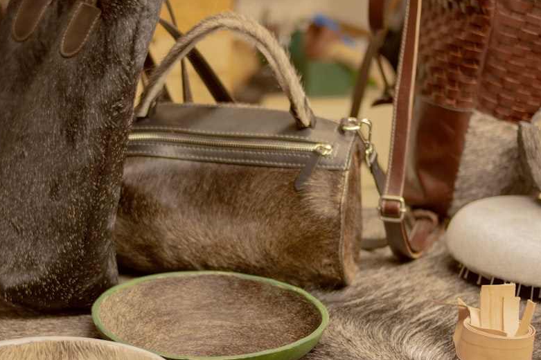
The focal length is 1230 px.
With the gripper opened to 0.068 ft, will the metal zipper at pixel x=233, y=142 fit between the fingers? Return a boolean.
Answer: true
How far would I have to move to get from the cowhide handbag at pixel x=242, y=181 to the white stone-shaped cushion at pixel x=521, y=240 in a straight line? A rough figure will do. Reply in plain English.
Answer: About 1 ft apart.
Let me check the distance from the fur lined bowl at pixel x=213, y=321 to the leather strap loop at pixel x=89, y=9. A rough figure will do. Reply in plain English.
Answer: roughly 1 ft
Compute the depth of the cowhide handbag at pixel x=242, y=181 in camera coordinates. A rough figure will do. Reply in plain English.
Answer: Somewhere near 4 ft.
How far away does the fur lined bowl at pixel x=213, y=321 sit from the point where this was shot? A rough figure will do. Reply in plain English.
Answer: Depth: 4 ft.
